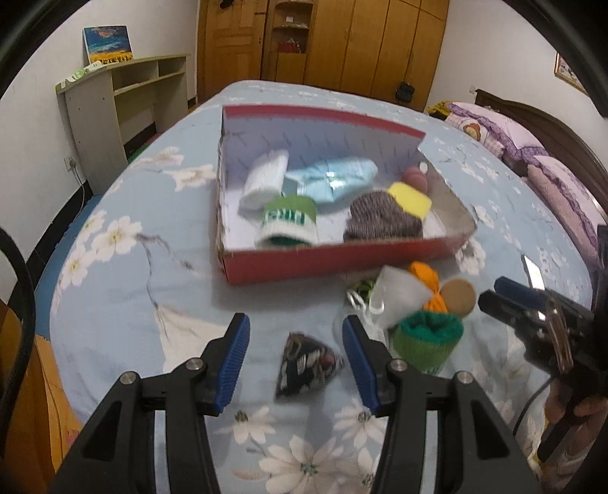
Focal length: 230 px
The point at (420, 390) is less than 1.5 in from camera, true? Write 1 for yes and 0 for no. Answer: 0
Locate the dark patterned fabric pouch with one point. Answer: (306, 365)
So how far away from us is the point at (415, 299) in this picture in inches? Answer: 5.6
